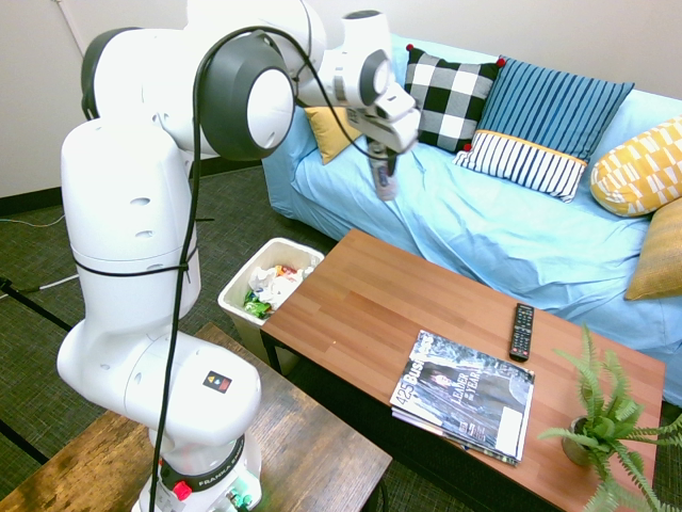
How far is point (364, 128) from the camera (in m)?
0.923
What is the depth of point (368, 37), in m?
0.713
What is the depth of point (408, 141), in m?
0.844
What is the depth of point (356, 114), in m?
0.921
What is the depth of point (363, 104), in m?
0.733
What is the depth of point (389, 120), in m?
0.806
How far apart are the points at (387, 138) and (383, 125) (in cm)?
2.7
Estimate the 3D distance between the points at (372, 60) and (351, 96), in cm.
6.7
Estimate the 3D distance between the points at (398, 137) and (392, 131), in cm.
2.5
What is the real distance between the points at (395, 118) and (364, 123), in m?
0.115
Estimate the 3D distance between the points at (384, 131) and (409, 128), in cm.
6.1
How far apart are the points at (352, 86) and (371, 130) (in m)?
0.205
